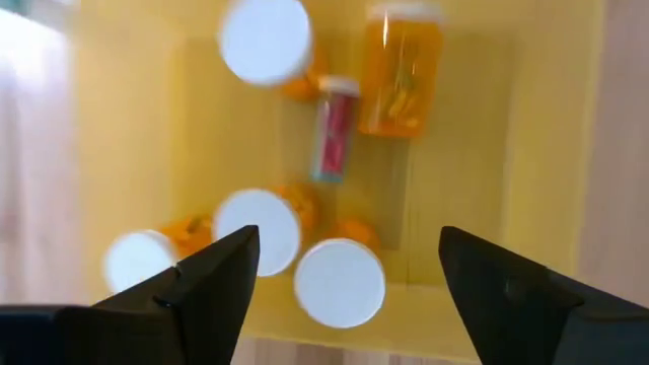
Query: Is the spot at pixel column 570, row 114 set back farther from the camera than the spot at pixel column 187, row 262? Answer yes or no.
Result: yes
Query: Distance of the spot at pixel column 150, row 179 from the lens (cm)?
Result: 25.2 cm
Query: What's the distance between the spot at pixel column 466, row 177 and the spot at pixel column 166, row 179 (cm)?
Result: 21.7 cm
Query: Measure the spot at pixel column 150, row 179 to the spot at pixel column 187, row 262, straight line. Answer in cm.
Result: 20.5 cm
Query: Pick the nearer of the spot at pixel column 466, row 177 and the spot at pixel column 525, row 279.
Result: the spot at pixel column 525, row 279
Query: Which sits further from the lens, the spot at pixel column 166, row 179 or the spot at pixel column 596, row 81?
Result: the spot at pixel column 166, row 179
